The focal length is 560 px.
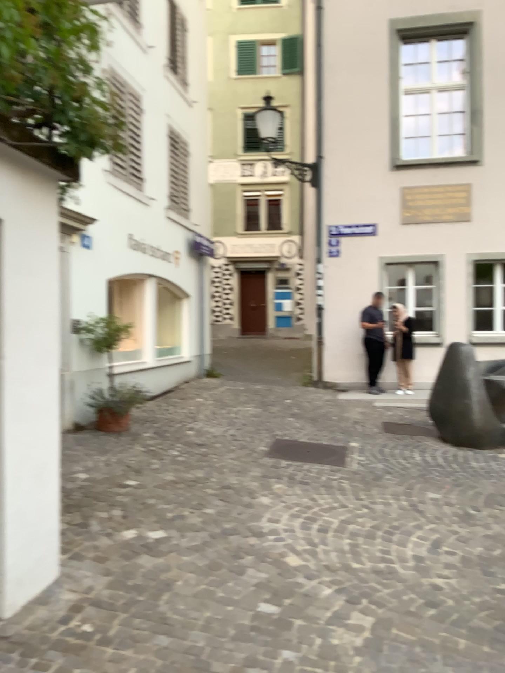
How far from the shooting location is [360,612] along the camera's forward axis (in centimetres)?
283

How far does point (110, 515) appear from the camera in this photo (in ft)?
12.4

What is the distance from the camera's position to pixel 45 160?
2.72 meters

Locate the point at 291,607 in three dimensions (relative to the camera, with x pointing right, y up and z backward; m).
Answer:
(0.19, -1.38, -2.81)

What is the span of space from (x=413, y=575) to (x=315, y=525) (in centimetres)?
79

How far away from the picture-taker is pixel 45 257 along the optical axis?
276 cm

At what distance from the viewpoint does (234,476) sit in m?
4.84

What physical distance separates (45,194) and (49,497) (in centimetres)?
152

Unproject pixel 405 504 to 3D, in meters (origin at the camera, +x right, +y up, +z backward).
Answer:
(1.23, -1.38, -4.50)

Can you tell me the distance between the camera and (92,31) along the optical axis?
267 centimetres

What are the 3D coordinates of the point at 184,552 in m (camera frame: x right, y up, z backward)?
(-0.41, -1.29, -3.31)

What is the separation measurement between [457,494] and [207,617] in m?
2.98

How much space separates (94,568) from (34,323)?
54.4 inches

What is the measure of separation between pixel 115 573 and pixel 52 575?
325 mm

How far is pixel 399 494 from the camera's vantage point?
4.75 meters

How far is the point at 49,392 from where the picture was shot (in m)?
2.80

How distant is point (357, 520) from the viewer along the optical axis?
4090 millimetres
